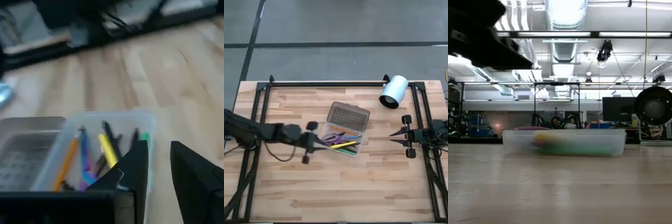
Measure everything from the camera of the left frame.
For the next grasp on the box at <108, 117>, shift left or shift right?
Left, no doubt.
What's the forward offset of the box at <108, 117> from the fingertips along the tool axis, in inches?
9.4in or so.
